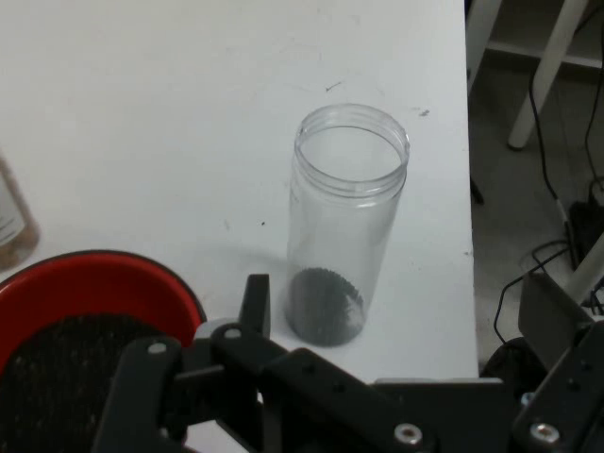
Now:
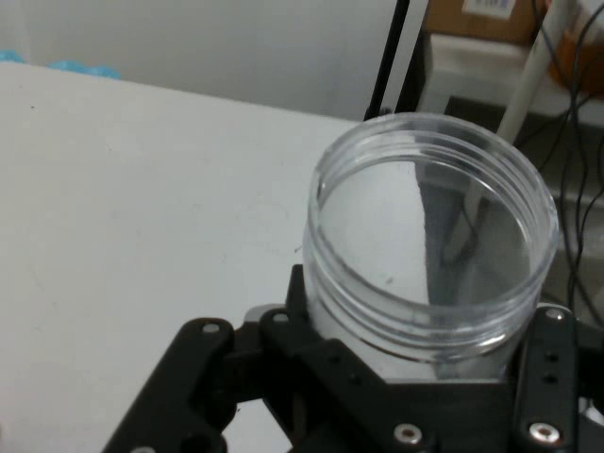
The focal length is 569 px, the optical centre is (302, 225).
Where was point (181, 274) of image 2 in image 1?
[211, 109]
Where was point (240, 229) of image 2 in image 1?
[271, 70]
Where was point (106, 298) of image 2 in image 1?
[139, 128]
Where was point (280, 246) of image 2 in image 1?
[312, 85]
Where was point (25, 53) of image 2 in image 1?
out of view
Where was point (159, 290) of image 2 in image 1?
[190, 122]
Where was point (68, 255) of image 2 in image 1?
[104, 91]
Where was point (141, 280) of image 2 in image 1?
[172, 114]
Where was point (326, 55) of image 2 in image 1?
out of view
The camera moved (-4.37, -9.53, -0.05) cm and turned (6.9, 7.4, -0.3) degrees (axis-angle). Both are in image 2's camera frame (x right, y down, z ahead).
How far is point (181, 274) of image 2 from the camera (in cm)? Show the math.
Match in image 1: (211, 109)
Lens distortion: small
Corrected for the turn = (211, 109) rotated by (-6.9, -7.4, 0.3) degrees = (136, 176)
Parallax in y = 176 − 274 = -98 px
Pixels from centre = 176 − 225 = -49 px
Depth = (focal length × move down − pixels from centre × move ahead) ÷ parallax = (569 × (-9.53) − (-49) × (-0.05)) ÷ (-98) = (-5422.57 − 2.45) ÷ (-98) = -5425.02 ÷ (-98) = 55.4 cm
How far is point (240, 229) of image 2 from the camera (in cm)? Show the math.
Match in image 1: (271, 70)
Lens distortion: small
Corrected for the turn = (271, 70) rotated by (-6.9, -7.4, 0.3) degrees = (199, 140)
Parallax in y = 140 − 229 = -89 px
Pixels from centre = 140 − 225 = -85 px
Depth = (focal length × move down − pixels from centre × move ahead) ÷ parallax = (569 × (-9.53) − (-85) × (-0.05)) ÷ (-89) = (-5422.57 − 4.25) ÷ (-89) = -5426.82 ÷ (-89) = 61.0 cm
